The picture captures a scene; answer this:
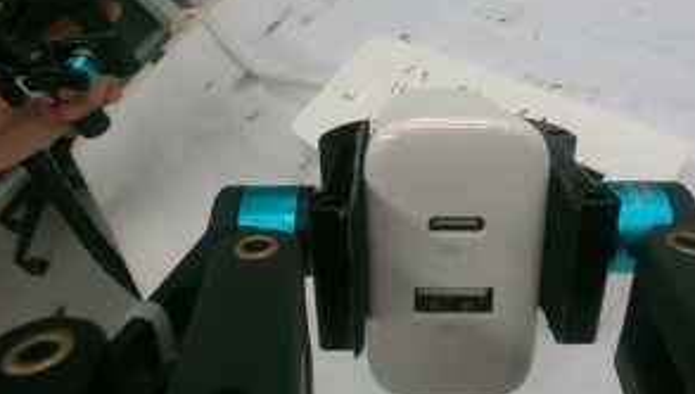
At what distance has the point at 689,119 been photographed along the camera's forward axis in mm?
218

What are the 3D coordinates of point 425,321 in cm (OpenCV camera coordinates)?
(1.5, 2.4, 9.8)

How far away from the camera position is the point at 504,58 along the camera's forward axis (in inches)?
11.90

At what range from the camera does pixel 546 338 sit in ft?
0.674

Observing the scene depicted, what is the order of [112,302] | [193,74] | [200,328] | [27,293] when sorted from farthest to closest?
1. [27,293]
2. [112,302]
3. [193,74]
4. [200,328]

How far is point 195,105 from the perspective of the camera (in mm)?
486

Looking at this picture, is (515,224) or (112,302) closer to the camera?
(515,224)

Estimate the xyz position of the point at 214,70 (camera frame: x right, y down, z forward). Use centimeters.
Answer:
(-12.5, -12.1, 50.4)

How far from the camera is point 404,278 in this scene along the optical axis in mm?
97

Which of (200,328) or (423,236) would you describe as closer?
(200,328)

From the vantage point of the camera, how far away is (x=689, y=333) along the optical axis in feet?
0.190

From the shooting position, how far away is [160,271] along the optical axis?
14.90 inches

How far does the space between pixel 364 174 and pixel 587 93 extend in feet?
0.686

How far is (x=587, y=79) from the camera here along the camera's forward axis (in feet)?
0.857

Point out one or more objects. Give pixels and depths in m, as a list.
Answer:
- smooth white rounded charger (456,252): 0.093 m

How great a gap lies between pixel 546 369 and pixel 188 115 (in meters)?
0.388

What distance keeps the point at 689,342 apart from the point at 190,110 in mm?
477
